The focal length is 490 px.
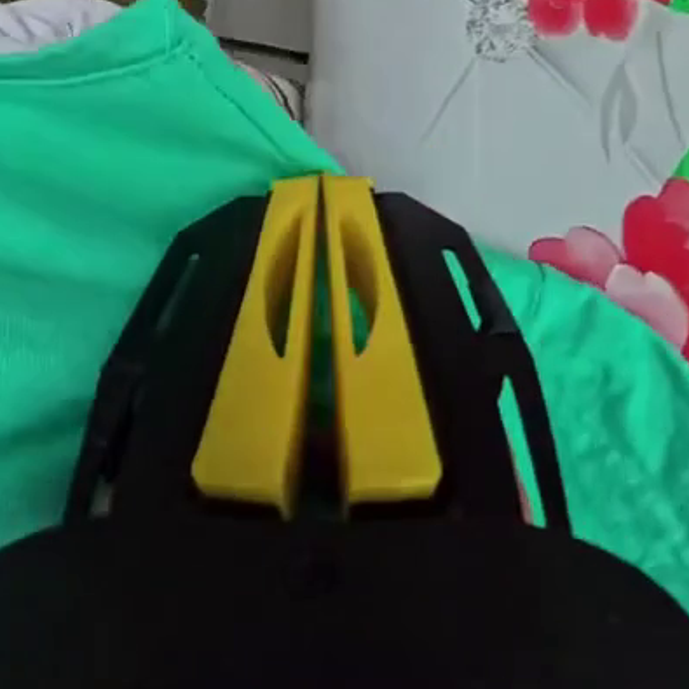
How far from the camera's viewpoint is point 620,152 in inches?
6.63

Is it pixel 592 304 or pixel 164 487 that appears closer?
pixel 164 487

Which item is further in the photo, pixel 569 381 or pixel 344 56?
pixel 344 56

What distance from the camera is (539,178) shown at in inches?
7.63

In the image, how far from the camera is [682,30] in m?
0.139

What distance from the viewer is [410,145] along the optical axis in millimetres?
235

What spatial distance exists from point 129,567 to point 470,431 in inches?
1.91

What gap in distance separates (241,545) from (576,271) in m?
0.177

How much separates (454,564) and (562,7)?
0.219 metres

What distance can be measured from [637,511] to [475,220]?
14.0 cm

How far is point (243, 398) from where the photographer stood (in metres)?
0.075

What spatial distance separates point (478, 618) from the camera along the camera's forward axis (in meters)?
0.052

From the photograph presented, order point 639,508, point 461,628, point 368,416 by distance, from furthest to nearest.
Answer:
point 639,508 → point 368,416 → point 461,628

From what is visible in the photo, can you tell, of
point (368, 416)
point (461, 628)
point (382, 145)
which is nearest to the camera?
point (461, 628)

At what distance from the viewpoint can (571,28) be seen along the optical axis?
0.558 feet

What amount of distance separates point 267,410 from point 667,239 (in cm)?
16.6

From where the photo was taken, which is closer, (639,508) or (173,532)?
(173,532)

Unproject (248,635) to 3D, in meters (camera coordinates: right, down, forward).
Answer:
(-0.009, 0.032, 0.049)

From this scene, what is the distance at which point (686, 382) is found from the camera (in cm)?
15.6

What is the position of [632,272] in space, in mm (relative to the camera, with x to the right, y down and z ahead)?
(112, -21, 174)

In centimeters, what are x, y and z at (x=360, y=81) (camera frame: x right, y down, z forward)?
(1.1, -14.9, 25.3)

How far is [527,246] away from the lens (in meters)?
0.202
